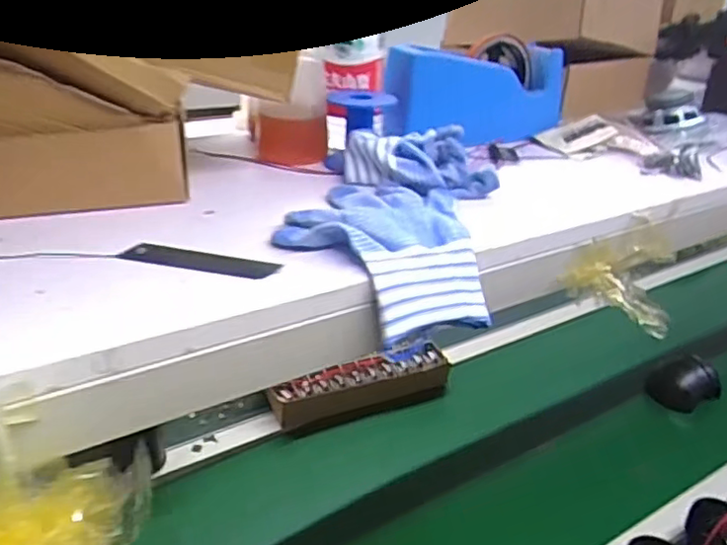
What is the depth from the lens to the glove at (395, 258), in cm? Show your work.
Edges: (270, 242), (470, 242)
Physical size across the view ≈ 14.0 cm
Size in pixels = 470 - 270 = 200 px
Focal length ≈ 630 px
Depth = focal length * physical size / size in pixels = 630 * 14.0 / 200 = 44.1 cm
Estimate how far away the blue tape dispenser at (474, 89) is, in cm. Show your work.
Edges: (382, 87), (563, 85)
Physical size across the view ≈ 19.0 cm
Size in pixels = sqrt((563 - 382)^2 + (87 - 85)^2) = 181 px
Depth = focal length * physical size / size in pixels = 630 * 19.0 / 181 = 66.1 cm
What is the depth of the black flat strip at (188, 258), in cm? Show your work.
Edges: (125, 250), (275, 273)
Physical size across the view ≈ 9.5 cm
Size in pixels = sqrt((275 - 125)^2 + (273 - 250)^2) = 152 px
Depth = focal length * physical size / size in pixels = 630 * 9.5 / 152 = 39.4 cm
